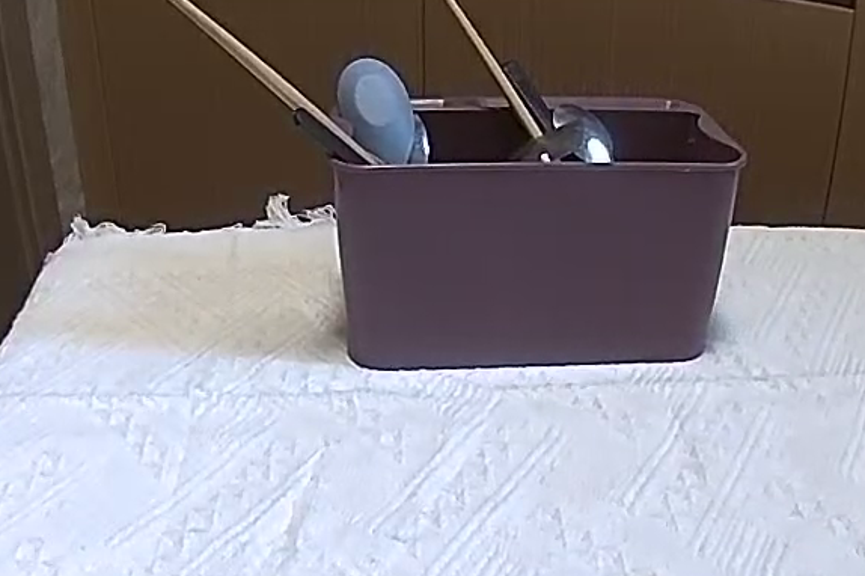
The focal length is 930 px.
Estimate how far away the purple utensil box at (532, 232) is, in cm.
42.8
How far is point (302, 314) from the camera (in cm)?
48.6
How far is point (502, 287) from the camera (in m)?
0.417
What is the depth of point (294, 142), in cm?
108.3
